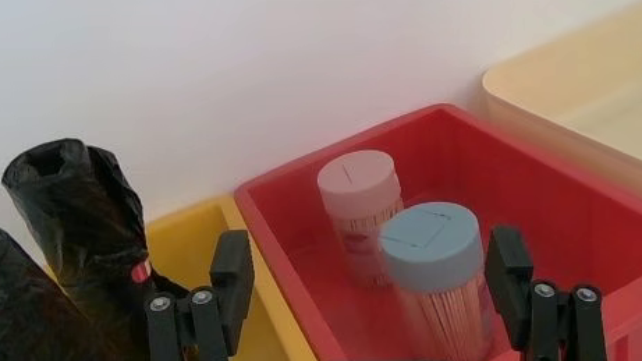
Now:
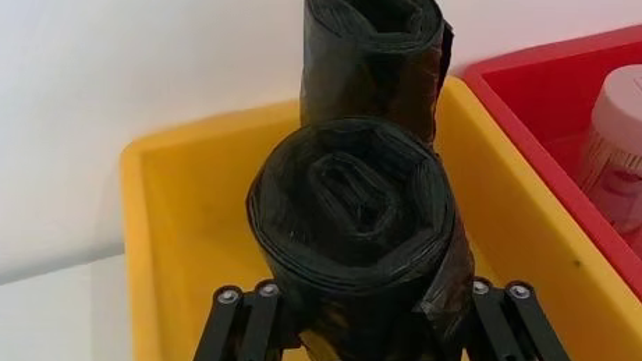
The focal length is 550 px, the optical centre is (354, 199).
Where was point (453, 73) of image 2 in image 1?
[229, 193]
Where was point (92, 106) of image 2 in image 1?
out of view
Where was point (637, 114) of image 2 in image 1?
[336, 190]
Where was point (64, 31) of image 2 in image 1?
out of view
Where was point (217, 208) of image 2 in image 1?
hidden
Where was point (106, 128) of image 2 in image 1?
out of view
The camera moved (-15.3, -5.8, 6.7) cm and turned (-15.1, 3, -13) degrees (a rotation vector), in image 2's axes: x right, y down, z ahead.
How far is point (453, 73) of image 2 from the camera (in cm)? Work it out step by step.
Match in image 1: (229, 193)
Lens distortion: small
With the camera's turn undone = (229, 193) rotated by (15.1, -3, 13) degrees = (214, 11)
Shift in x = 214 − 453 = -239 px
Pixels from centre = 214 − 354 = -140 px
Depth = (focal length × move right − pixels from centre × move ahead) ÷ shift = (550 × (-15.3) − (-140) × 6.7) ÷ (-239) = (-8415 − (-938)) ÷ (-239) = -7477 ÷ (-239) = 31.3 cm
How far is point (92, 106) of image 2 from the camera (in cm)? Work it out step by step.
Match in image 1: out of view, so can't triangulate
Depth ≈ 25.2 cm
